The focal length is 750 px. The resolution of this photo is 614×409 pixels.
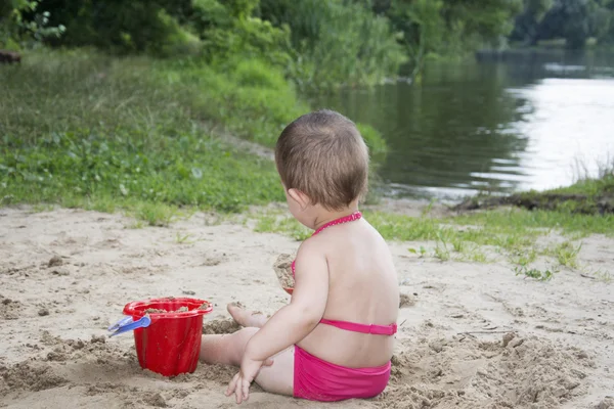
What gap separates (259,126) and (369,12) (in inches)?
565

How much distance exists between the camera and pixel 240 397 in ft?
8.67

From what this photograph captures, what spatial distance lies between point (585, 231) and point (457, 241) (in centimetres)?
170

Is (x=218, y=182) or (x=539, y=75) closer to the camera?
(x=218, y=182)

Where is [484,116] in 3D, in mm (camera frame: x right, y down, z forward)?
(4419, -2203, 18750)

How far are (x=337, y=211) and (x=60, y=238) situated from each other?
3016 millimetres

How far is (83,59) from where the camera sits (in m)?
15.2

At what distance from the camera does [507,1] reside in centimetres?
3681

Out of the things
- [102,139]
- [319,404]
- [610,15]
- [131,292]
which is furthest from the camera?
[610,15]

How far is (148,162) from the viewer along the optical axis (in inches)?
316

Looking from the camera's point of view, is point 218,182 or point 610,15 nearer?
point 218,182

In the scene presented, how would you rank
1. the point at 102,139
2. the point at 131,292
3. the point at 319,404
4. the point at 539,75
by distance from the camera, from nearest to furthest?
the point at 319,404 → the point at 131,292 → the point at 102,139 → the point at 539,75

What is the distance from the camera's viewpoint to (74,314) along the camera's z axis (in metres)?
3.84

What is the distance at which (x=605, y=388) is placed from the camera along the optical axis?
114 inches

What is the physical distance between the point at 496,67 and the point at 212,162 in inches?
1230

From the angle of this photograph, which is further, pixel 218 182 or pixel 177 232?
pixel 218 182

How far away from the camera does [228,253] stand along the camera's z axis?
5121 millimetres

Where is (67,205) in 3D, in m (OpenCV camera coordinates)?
(-2.03, 0.00, 6.38)

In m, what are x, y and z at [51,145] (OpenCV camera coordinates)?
(-2.77, -0.64, 8.16)

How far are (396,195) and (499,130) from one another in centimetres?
703

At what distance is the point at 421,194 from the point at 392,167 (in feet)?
6.64

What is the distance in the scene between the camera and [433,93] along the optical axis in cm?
2373

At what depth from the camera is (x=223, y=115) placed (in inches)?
478
